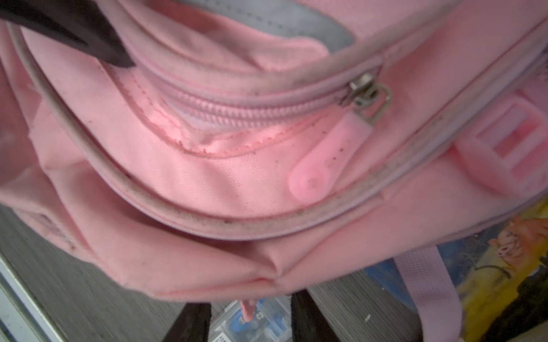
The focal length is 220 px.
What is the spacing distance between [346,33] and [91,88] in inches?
3.76

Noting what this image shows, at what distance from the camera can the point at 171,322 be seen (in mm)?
176

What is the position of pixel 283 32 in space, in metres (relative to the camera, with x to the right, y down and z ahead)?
(0.002, -0.039, 0.065)

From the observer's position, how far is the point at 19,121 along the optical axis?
0.091 metres

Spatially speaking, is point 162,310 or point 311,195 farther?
point 162,310

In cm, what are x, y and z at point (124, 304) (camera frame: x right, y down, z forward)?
(-13.2, 10.9, 17.7)

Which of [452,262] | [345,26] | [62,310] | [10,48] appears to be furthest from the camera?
[62,310]

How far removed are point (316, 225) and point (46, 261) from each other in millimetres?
251

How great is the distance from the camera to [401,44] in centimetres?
6.6

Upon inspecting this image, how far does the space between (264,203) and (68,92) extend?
3.65 inches

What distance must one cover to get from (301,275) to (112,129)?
0.088 metres

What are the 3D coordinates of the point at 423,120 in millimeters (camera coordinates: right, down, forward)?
(50, -16, 79)

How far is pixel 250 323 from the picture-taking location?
0.524 ft

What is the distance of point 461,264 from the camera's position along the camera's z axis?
157mm

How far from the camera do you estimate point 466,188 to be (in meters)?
0.089

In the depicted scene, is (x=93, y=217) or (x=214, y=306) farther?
(x=214, y=306)

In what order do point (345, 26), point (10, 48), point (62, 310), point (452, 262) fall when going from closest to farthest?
1. point (345, 26)
2. point (10, 48)
3. point (452, 262)
4. point (62, 310)

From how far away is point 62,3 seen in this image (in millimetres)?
54

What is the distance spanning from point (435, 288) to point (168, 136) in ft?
0.624

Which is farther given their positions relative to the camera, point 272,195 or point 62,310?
point 62,310

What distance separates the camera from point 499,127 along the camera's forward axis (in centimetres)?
8.7

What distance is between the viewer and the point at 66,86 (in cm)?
8.2

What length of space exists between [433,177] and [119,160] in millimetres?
120
